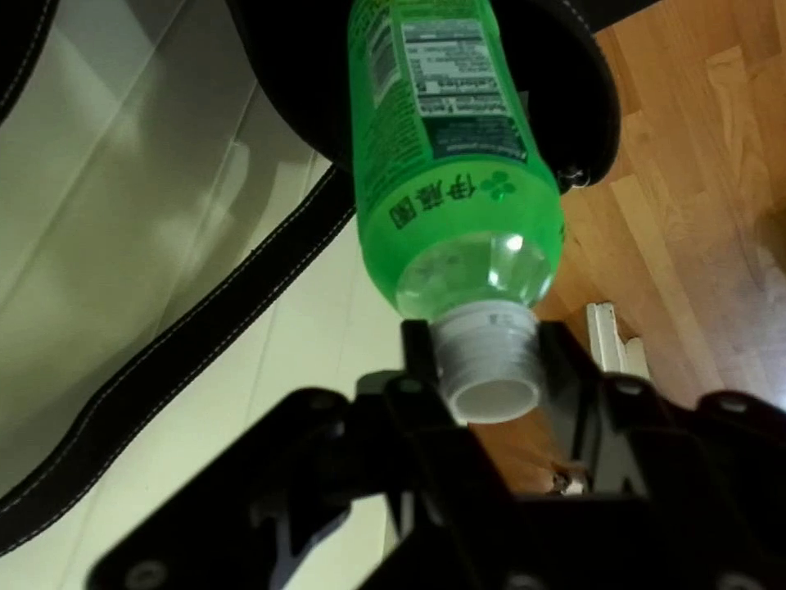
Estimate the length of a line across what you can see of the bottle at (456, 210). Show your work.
Real span ≈ 6.1 cm
Opposite edges: (357, 215), (561, 205)
Span in the image = sqrt((561 - 357)^2 + (215 - 205)^2) = 204 px
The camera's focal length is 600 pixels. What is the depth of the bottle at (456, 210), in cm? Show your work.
Depth = focal length * real span / span in the image = 600 * 6.1 / 204 = 17.9 cm
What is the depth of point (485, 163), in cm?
16.8
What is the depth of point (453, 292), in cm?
16.5
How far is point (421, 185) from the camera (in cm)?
16.9
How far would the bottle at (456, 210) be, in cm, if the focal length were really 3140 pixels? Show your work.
Depth = focal length * real span / span in the image = 3140 * 6.1 / 204 = 93.9 cm
